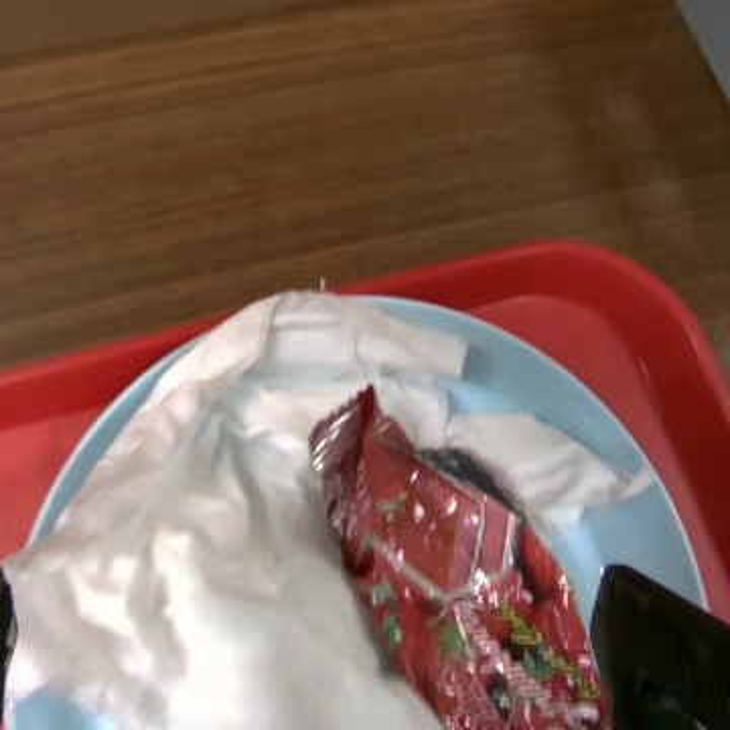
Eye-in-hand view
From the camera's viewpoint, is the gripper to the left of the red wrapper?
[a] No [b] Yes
b
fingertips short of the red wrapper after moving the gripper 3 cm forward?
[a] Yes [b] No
a
